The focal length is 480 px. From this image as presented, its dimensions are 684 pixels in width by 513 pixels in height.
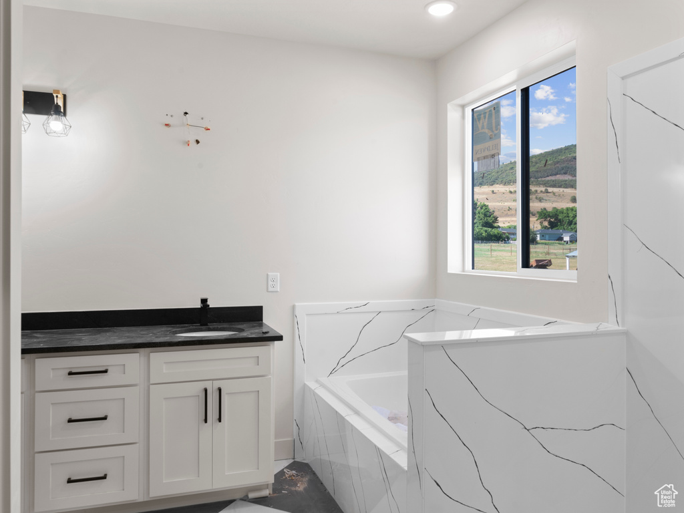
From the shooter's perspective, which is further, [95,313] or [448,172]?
[448,172]

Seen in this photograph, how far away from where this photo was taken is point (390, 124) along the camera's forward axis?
314 centimetres

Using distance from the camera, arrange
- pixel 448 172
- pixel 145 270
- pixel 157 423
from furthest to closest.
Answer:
1. pixel 448 172
2. pixel 145 270
3. pixel 157 423

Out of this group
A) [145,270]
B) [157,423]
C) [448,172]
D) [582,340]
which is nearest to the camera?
[582,340]

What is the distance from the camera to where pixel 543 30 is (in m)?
2.34

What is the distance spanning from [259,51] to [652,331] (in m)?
2.49

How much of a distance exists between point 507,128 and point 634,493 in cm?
195

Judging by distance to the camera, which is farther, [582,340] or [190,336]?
[190,336]

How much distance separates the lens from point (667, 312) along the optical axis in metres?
1.77

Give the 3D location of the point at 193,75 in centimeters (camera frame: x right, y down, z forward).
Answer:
(-85, -104, 274)

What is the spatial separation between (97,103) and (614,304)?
2.72 metres

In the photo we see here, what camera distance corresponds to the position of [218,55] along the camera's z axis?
9.14 ft

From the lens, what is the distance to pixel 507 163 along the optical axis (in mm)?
2828

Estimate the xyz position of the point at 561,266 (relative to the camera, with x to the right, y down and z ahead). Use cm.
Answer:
(111, 5, 242)

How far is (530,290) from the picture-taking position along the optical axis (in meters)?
2.41

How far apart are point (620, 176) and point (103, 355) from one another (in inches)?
91.8

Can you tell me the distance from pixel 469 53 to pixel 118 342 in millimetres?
2519

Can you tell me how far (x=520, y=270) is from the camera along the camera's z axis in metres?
2.67

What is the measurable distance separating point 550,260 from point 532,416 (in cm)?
101

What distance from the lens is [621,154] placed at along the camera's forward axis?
76.2 inches

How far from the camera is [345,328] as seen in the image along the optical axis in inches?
119

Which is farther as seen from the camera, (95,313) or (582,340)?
(95,313)

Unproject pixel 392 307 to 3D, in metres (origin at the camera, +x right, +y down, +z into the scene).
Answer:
(0.33, 0.33, 3.12)
